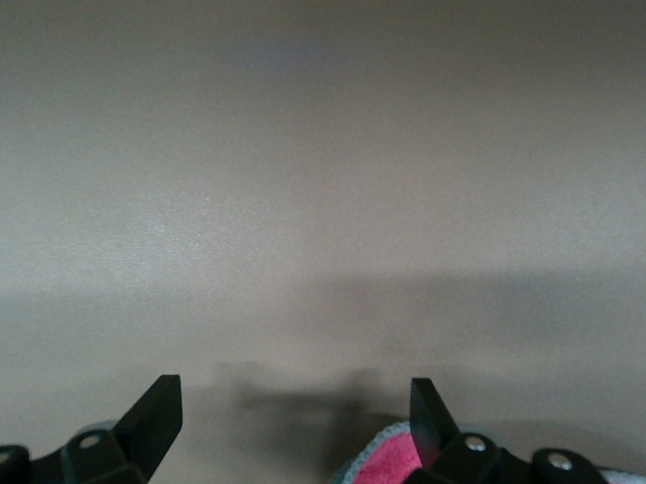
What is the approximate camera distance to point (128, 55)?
189mm

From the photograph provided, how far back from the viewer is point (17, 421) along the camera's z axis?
0.179m

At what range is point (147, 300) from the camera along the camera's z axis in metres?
0.181

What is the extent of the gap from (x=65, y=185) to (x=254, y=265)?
0.330 feet

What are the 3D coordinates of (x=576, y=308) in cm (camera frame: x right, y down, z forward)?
(11.3, 2.9, 17.4)

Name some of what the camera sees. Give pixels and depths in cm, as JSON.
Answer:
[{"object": "towel", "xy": [392, 460], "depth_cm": 15.9}]

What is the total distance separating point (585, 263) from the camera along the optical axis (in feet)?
0.576

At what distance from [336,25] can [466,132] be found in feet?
0.265

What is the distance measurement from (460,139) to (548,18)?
0.237 ft

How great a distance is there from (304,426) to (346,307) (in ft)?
0.186

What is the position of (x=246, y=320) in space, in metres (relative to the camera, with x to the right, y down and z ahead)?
(-0.036, 0.035, 0.179)

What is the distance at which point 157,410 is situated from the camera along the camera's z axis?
12.8 cm

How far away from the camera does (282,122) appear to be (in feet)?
0.606

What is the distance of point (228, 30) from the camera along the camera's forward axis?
188 millimetres

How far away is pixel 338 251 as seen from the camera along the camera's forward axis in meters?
0.180
